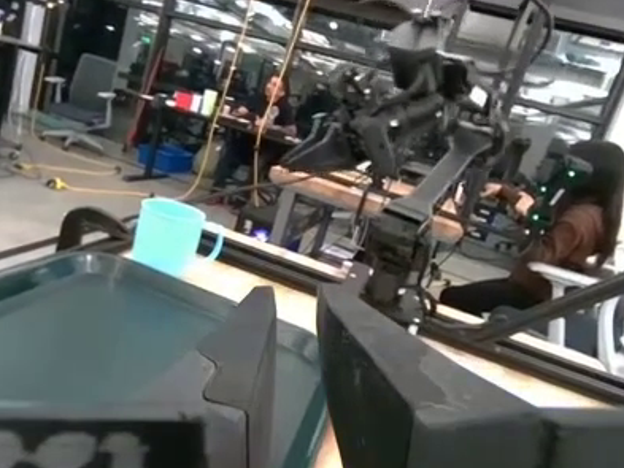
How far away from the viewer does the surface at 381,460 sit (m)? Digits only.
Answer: 0.07
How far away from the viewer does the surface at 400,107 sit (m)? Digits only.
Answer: 0.62
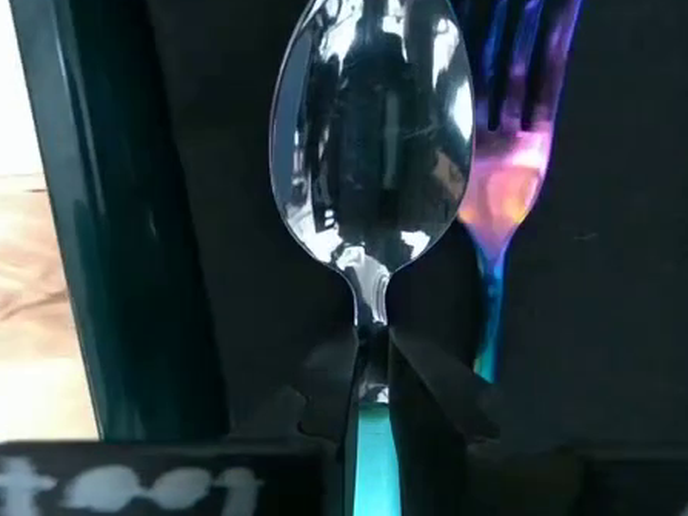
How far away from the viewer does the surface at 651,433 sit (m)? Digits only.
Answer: 0.13
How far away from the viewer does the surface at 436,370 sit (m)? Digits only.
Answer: 0.08
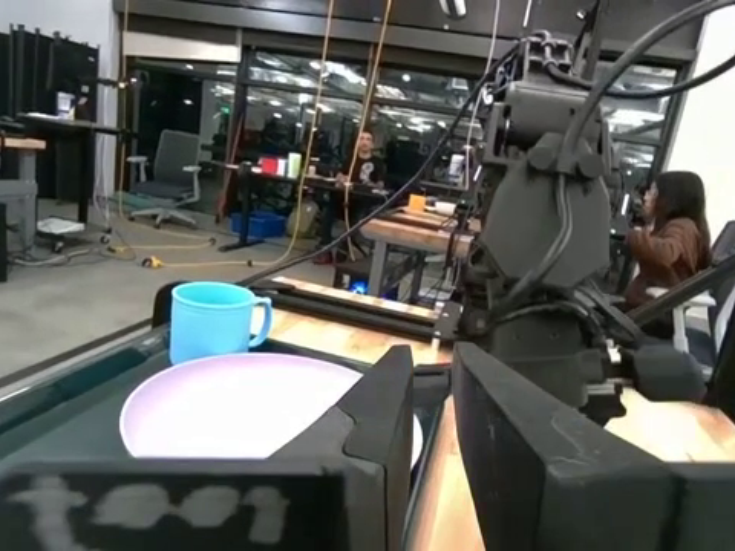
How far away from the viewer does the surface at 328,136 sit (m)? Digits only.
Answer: 4.62
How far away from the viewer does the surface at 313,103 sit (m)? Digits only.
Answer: 4.64
